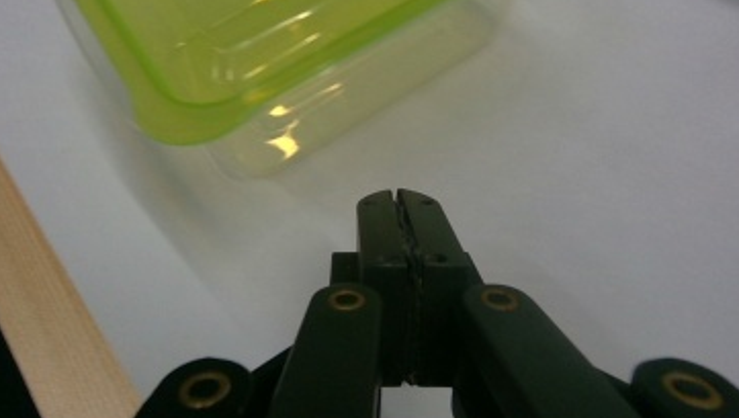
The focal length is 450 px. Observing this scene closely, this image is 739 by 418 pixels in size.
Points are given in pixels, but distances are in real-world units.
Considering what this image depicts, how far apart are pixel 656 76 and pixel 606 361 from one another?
11.4cm

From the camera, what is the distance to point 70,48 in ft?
0.652

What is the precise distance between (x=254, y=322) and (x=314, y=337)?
83mm

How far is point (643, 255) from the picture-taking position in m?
0.143

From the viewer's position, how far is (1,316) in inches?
5.72

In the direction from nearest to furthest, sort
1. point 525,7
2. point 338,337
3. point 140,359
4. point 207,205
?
point 338,337 → point 140,359 → point 207,205 → point 525,7

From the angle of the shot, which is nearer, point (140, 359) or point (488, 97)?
point (140, 359)

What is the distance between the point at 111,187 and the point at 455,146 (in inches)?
5.10

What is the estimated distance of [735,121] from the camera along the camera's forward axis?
16.4 cm

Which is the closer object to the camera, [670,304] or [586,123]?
[670,304]

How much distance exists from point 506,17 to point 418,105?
0.062 meters

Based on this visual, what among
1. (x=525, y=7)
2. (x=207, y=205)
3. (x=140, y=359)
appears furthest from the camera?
(x=525, y=7)

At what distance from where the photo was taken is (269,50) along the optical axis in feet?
0.617

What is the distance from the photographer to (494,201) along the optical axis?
0.154m

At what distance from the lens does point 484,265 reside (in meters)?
0.144

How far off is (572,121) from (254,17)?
0.142 meters

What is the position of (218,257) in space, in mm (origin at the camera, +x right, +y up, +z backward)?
(-51, -16, -149)

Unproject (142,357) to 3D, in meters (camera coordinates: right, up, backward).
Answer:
(-0.070, -0.046, -0.136)

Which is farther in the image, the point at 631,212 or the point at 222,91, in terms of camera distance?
the point at 222,91

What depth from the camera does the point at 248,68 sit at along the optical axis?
0.603ft

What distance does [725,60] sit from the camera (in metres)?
0.176

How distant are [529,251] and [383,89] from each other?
3.29 inches

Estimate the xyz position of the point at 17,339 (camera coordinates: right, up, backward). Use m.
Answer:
(-0.115, -0.042, -0.142)
